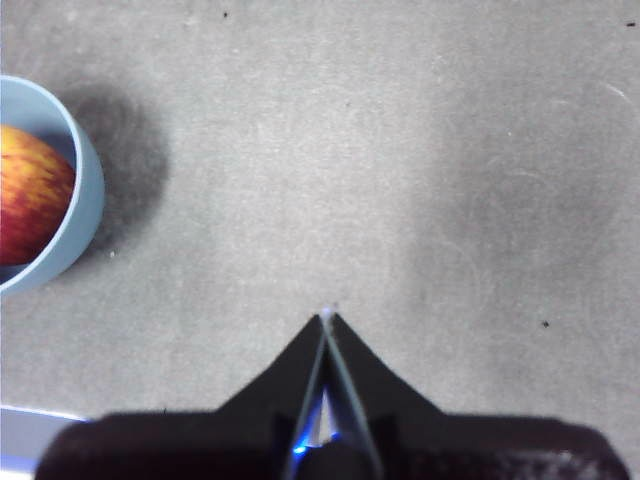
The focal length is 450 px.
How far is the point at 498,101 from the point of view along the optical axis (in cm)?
26.6

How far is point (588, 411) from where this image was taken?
227 millimetres

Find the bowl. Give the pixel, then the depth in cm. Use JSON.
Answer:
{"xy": [75, 215], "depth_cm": 21.9}

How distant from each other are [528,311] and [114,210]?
0.24 metres

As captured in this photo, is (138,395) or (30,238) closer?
(30,238)

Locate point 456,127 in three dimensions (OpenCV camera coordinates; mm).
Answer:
(75, -65, 265)

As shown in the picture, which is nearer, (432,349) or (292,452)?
(292,452)

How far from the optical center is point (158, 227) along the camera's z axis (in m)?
0.27

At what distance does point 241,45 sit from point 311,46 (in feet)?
0.15

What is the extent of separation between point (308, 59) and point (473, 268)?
0.16 m

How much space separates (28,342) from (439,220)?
24.7cm

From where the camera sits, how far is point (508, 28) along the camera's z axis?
0.902 ft

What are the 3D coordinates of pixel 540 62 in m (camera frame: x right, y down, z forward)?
(0.126, -0.104, 0.268)

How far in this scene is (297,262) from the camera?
0.843 feet

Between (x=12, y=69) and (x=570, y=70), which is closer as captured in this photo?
(x=570, y=70)

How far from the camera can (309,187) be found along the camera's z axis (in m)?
0.27

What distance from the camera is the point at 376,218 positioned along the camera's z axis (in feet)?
0.85

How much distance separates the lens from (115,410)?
249mm
